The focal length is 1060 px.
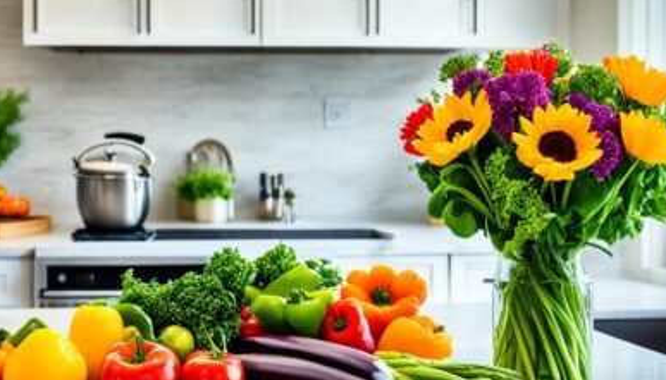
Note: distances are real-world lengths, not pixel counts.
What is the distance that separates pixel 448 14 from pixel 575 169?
9.33ft

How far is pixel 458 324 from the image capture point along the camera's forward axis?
2.18m

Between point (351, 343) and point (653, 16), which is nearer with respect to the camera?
point (351, 343)

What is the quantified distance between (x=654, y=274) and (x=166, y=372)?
277 cm

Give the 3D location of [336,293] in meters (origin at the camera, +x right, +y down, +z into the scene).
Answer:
(0.01, 0.17, 1.76)

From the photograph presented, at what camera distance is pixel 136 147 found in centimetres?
380

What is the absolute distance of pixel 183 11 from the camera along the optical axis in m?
4.01

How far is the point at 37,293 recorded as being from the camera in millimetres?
3589

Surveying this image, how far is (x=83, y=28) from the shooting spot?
399 centimetres

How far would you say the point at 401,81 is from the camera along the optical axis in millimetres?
4544

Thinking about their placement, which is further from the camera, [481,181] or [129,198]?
[129,198]

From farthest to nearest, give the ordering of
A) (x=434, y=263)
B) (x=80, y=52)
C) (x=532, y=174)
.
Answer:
1. (x=80, y=52)
2. (x=434, y=263)
3. (x=532, y=174)

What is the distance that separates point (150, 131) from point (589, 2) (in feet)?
6.06

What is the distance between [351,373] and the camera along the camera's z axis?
1.33 m

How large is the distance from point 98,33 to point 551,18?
175cm

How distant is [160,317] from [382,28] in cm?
275

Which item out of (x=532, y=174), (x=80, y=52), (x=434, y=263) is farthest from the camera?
(x=80, y=52)

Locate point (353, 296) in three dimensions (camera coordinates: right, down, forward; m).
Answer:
(0.03, 0.17, 1.73)

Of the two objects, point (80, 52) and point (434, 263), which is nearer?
point (434, 263)

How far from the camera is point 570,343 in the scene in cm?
153

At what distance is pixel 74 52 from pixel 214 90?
593 mm

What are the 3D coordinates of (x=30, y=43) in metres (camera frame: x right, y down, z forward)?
(-1.14, -0.55, 3.99)

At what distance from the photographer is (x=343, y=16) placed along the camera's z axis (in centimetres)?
407
